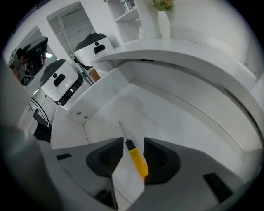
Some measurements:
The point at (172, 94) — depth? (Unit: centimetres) That's 15.8 centimetres.
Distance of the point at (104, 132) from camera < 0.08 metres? no
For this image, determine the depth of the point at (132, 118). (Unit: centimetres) The point at (132, 118) sits about 16.0 centimetres away.
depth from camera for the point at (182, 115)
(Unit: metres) I'd estimate 0.123 metres.
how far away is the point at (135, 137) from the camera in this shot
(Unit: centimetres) 13.3 centimetres or so.
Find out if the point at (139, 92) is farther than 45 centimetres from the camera no
